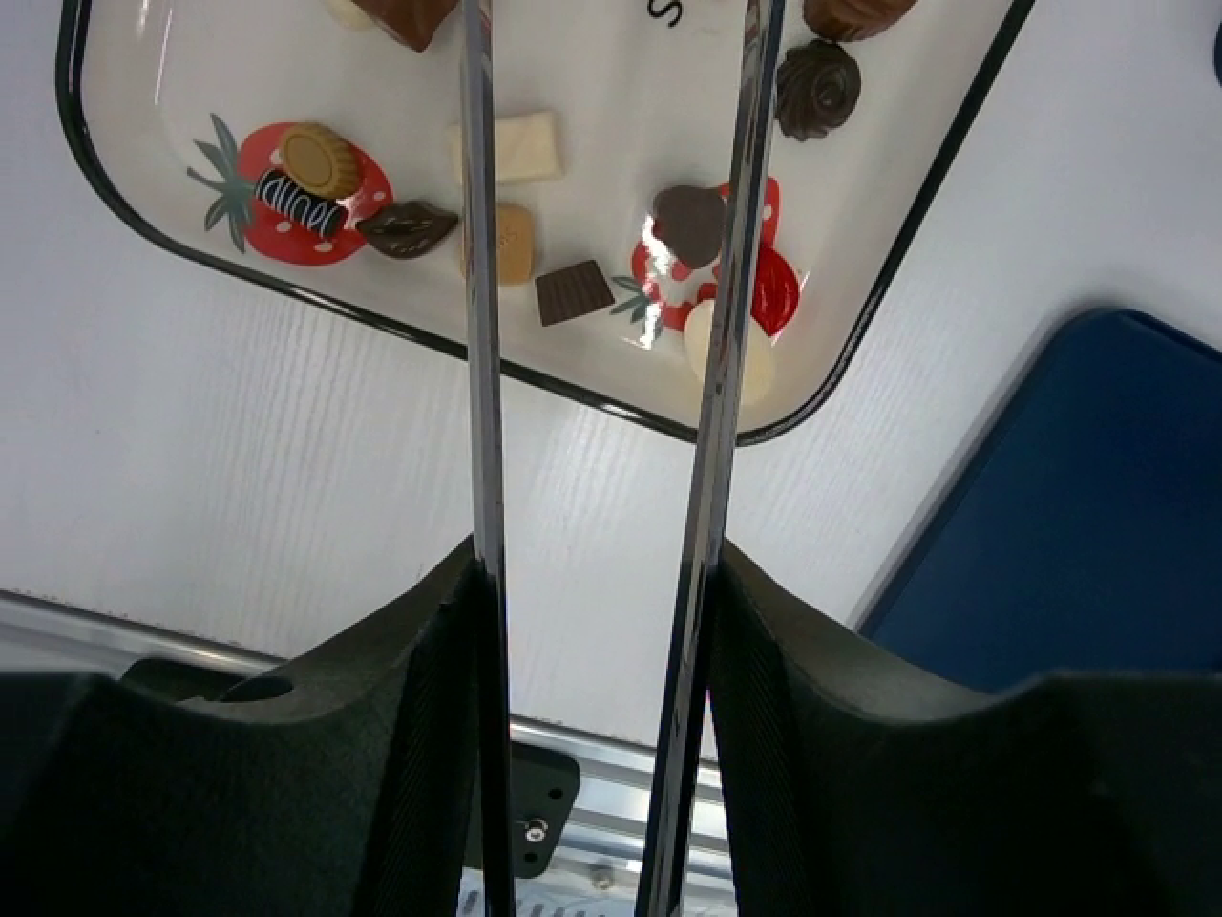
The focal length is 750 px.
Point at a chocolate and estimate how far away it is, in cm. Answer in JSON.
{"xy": [816, 77], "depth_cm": 23.1}
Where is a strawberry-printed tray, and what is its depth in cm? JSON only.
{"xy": [184, 94], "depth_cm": 23.5}
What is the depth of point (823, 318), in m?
0.270
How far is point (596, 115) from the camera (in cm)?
24.4
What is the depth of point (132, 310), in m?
0.261
